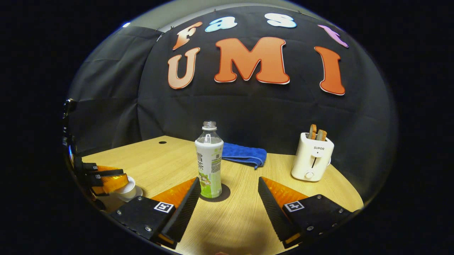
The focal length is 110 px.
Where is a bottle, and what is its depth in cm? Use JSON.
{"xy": [208, 142], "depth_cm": 20.1}
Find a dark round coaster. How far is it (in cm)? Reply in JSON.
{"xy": [224, 196], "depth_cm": 26.2}
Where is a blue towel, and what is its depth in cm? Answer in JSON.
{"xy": [237, 153], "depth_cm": 50.1}
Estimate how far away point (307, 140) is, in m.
0.30
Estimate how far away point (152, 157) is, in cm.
43.0
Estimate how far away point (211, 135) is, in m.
0.21
